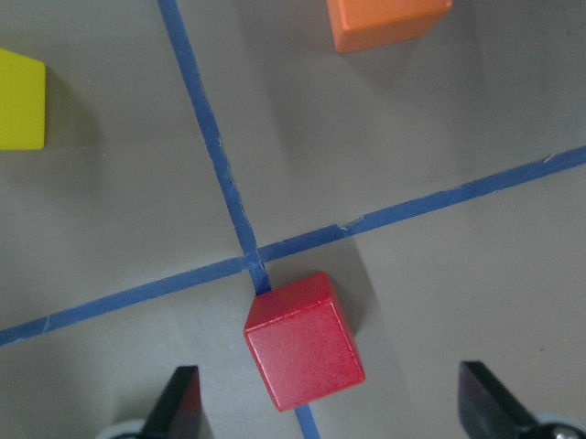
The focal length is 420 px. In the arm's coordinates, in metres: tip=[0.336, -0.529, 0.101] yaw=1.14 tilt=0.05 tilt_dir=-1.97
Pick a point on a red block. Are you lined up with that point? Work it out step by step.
Red block: pixel (298, 336)
Going straight down, the gripper lands at: (324, 327)
Gap right in the image ~ -0.014 m
Gap up in the image ~ -0.004 m
Image right, in the arm's axes = (cos(yaw), sin(yaw)) = (cos(1.14), sin(1.14)) = (0.418, 0.909)
Image up, in the arm's axes = (-sin(yaw), cos(yaw)) = (-0.909, 0.418)
Move = gap right * image right + gap up * image up = -0.014 * (0.418, 0.909) + (-0.004) * (-0.909, 0.418) = (-0.002, -0.014) m
Target = tip + move = (0.336, -0.529) + (-0.002, -0.014) = (0.334, -0.543) m
Length of the move = sqrt((-0.002)**2 + (-0.014)**2) = 0.014 m
Lined up (within 0.02 m)? 0.014 < 0.02, so yes
